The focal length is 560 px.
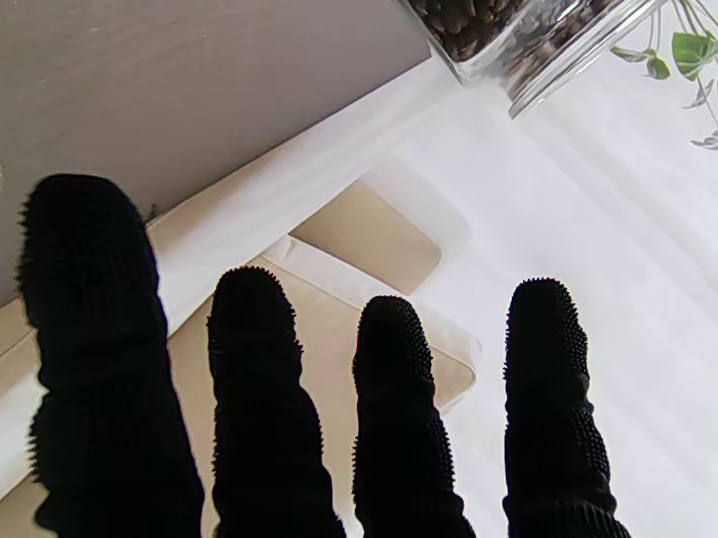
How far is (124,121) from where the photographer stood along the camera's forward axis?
0.321 metres

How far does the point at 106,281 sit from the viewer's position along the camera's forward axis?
0.263 feet

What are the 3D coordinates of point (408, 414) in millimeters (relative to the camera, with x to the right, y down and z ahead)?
(10, 29, 111)

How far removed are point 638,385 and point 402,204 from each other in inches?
11.79

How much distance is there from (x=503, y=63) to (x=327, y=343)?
33.6cm

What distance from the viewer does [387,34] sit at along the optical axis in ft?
1.607

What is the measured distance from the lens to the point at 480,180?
595 mm

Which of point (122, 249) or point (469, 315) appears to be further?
point (469, 315)

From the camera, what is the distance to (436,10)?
0.631ft

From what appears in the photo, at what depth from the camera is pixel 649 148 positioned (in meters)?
0.699

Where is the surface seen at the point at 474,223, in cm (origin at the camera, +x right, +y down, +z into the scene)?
(11.9, -4.6, 57.3)

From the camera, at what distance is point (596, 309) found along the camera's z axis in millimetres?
572

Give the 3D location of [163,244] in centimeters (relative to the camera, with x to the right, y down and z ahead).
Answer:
(-15.9, -2.0, 46.7)

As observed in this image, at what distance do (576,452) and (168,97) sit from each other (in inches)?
12.00

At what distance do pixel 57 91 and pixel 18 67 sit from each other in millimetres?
30

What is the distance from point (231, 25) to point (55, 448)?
0.935ft

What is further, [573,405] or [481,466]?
[481,466]

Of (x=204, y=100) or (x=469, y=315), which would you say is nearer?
(x=204, y=100)

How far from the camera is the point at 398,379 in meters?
0.113

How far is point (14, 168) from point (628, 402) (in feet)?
1.756

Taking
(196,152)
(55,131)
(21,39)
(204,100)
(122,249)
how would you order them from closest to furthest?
1. (122,249)
2. (21,39)
3. (55,131)
4. (204,100)
5. (196,152)

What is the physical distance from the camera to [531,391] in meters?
0.114

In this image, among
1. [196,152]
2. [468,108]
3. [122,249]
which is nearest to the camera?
[122,249]
